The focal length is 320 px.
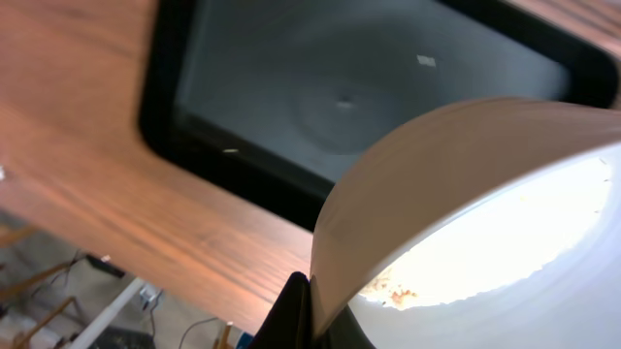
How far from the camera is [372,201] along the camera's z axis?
0.080 metres

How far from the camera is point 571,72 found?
198 millimetres

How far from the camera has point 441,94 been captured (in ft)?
0.721

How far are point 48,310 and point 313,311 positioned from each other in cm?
245.2

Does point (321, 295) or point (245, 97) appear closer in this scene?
point (321, 295)

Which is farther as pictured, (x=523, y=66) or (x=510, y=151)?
(x=523, y=66)

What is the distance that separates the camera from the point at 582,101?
20.2 cm

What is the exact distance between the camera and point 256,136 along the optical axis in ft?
0.860

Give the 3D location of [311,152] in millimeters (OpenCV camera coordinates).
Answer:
(0, -18, 258)

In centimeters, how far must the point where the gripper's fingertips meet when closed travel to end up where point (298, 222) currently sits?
19.0

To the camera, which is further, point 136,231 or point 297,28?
point 136,231

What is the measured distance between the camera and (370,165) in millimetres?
95

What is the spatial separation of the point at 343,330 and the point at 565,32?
214mm

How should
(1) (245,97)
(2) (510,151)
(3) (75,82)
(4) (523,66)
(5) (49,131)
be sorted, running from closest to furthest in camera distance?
(2) (510,151) < (4) (523,66) < (1) (245,97) < (3) (75,82) < (5) (49,131)

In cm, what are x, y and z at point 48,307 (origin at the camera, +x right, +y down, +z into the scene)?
(-153.1, 77.1, 181.5)

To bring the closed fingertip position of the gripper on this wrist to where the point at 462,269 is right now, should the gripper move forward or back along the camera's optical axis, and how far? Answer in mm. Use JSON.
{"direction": "forward", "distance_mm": 32}

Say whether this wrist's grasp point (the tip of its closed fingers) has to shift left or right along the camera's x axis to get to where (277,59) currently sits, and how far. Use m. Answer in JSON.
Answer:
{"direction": "left", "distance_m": 0.024}

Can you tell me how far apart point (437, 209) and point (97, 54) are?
0.306m

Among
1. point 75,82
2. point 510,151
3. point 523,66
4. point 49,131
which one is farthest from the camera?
point 49,131

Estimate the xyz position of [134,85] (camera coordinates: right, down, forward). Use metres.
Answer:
(-0.152, -0.077, 0.268)

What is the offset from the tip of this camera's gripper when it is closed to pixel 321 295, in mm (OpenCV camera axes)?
(3, -6, -22)

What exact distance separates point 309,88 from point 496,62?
0.418ft

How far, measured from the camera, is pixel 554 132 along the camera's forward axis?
2.53 inches

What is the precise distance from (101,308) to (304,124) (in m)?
2.034

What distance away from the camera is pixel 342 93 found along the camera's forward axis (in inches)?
9.18

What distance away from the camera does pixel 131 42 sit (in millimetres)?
252

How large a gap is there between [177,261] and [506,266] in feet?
1.065
